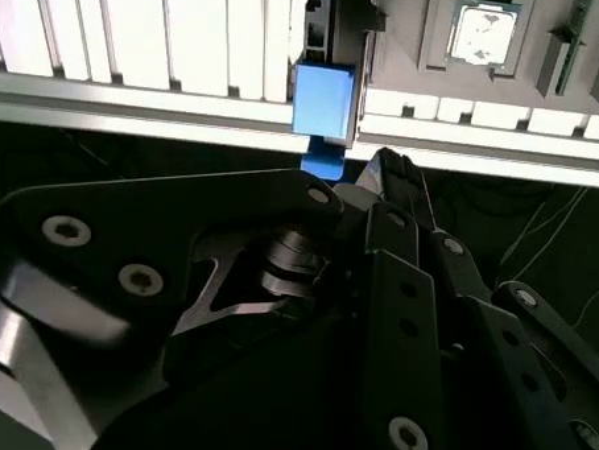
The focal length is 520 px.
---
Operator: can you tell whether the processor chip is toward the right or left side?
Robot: right
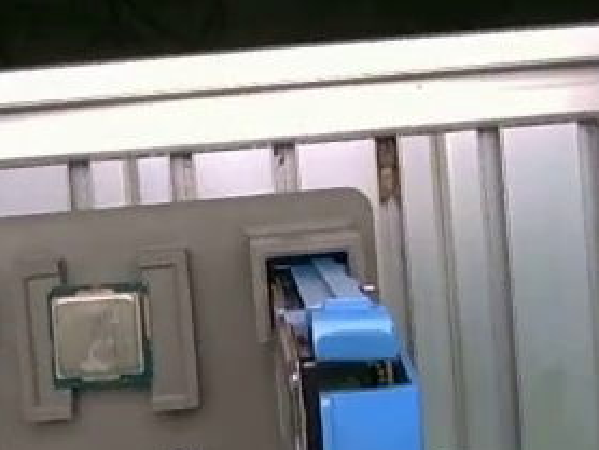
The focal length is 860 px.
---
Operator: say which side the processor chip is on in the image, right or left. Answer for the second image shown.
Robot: left
